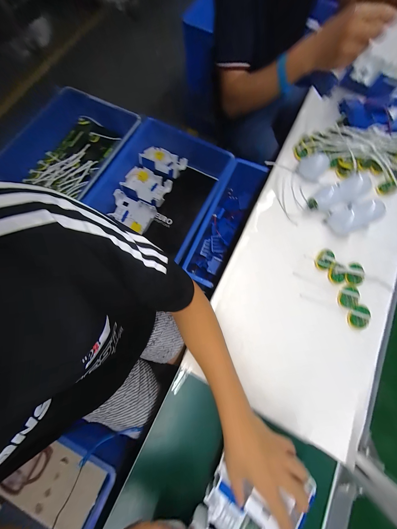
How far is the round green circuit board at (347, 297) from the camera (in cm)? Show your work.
Endpoints: (348, 286), (348, 309)
True span ≈ 5.3 cm
Span in pixels = 309 - 286 = 23 px
Focal length ≈ 170 px
Depth = focal length · true span / span in pixels = 170 · 5.3 / 23 = 39.2 cm
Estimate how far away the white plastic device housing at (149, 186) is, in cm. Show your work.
Endpoints: (125, 175), (165, 195)
True span ≈ 19.7 cm
Span in pixels = √((165 - 125)² + (195 - 175)²) = 45 px
Depth = focal length · true span / span in pixels = 170 · 19.7 / 45 = 74.4 cm
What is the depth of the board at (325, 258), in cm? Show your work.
Endpoints: (314, 261), (336, 261)
True span ≈ 5.2 cm
Span in pixels = 336 - 314 = 22 px
Depth = focal length · true span / span in pixels = 170 · 5.2 / 22 = 40.2 cm
